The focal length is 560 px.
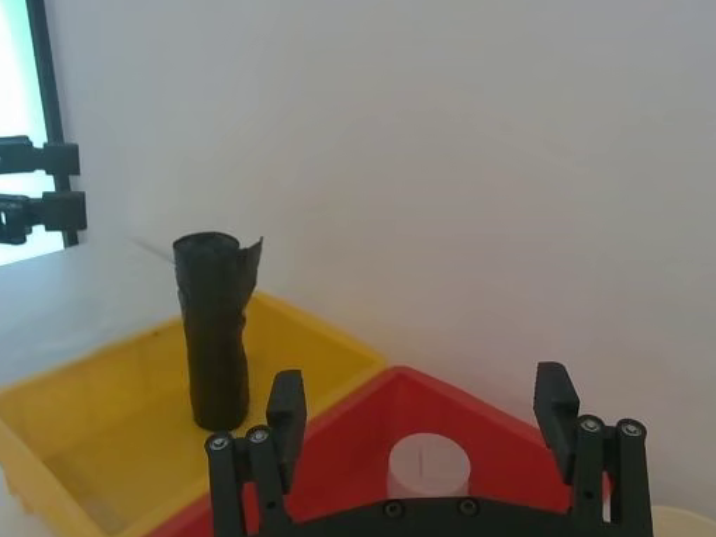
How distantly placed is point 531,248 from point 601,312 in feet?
0.233

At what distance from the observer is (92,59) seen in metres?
0.735

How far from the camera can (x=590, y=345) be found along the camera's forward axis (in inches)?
16.14

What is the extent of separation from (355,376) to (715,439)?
258mm

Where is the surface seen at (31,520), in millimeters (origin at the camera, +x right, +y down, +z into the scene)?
(-216, 168, 384)

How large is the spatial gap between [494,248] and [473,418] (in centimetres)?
13.8

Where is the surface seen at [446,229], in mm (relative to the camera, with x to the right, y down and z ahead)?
(77, -33, 474)

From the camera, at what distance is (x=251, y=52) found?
557mm

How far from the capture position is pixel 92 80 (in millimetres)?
754

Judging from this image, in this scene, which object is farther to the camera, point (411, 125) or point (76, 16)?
point (76, 16)

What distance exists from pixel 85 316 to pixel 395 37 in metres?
0.418

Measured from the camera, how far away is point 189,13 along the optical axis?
58.0 centimetres

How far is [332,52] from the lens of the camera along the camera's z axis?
1.617ft

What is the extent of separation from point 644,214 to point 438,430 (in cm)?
21.6

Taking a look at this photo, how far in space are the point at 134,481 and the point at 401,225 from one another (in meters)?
0.293

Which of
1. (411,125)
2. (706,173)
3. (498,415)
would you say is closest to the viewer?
(706,173)

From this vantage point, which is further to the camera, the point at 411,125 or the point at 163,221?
the point at 163,221

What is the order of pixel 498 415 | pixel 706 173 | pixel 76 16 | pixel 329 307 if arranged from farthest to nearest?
pixel 76 16 → pixel 329 307 → pixel 498 415 → pixel 706 173

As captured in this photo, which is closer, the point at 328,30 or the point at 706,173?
the point at 706,173

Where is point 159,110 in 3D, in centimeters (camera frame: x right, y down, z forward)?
(-23.2, -18.6, 66.1)

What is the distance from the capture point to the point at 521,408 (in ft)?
1.511

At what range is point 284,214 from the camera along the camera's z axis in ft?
1.934

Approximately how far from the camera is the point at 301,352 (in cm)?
49.8
